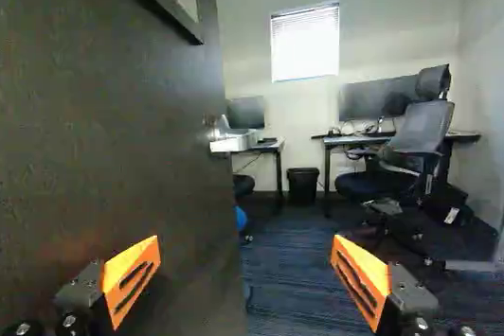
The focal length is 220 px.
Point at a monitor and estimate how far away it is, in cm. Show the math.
Position in the image: (366, 99)
Opposite edges: (376, 80), (380, 115)
Size in pixels = sqrt((380 - 376)^2 + (115 - 80)^2) = 35 px
True size ≈ 34.3 cm
Distance from the camera = focal length * true size / size in pixels = 220 * 34.3 / 35 = 215.6 cm
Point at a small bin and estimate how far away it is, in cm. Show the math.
Position in the image: (303, 185)
Opposite edges: (289, 186), (316, 186)
Size in pixels = 316 - 289 = 27 px
True size ≈ 31.6 cm
Distance from the camera = focal length * true size / size in pixels = 220 * 31.6 / 27 = 257.5 cm
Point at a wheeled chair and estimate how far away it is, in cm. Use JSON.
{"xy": [422, 139], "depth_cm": 145.5}
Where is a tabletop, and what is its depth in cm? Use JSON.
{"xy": [466, 138], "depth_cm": 182.7}
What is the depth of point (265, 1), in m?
2.378
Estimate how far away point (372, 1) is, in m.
2.133
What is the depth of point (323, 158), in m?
2.699
